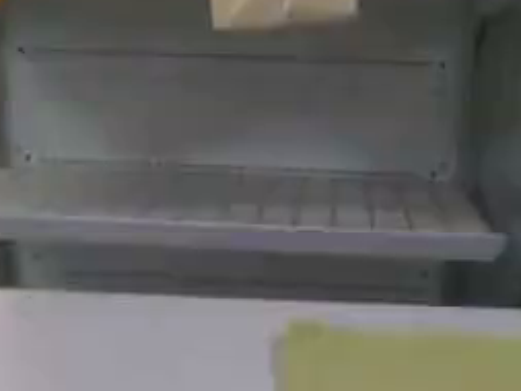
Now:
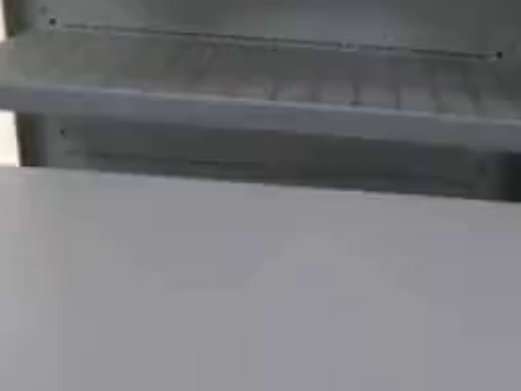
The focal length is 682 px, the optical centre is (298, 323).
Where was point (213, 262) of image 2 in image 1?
[111, 360]
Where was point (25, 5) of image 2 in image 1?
[5, 145]
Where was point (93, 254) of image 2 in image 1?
[11, 356]
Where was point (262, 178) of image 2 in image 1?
[223, 290]
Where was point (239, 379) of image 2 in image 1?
out of view
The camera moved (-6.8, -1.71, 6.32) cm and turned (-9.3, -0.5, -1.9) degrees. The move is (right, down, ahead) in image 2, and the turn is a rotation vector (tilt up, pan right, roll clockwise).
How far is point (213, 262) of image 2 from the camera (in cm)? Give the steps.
Match in image 1: (111, 360)
Lens distortion: small
Corrected for the turn = (111, 360) rotated by (9.3, 0.5, 1.9) degrees = (117, 243)
Disparity in x = 117 − 213 = -96 px
Pixels from centre = 117 − 298 = -181 px
Depth = (focal length × move right − pixels from centre × move ahead) / disparity = (682 × (-6.8) − (-181) × 6.32) / (-96) = (-4637.6 − (-1143.92)) / (-96) = -3493.68 / (-96) = 36.4 cm
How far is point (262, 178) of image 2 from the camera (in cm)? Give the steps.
Match in image 1: (223, 290)
Lens distortion: small
Corrected for the turn = (223, 290) rotated by (9.3, 0.5, 1.9) degrees = (230, 175)
Disparity in x = 230 − 262 = -32 px
Pixels from centre = 230 − 298 = -68 px
Depth = (focal length × move right − pixels from centre × move ahead) / disparity = (682 × (-6.8) − (-68) × 6.32) / (-32) = (-4637.6 − (-429.76)) / (-32) = -4207.84 / (-32) = 131.5 cm
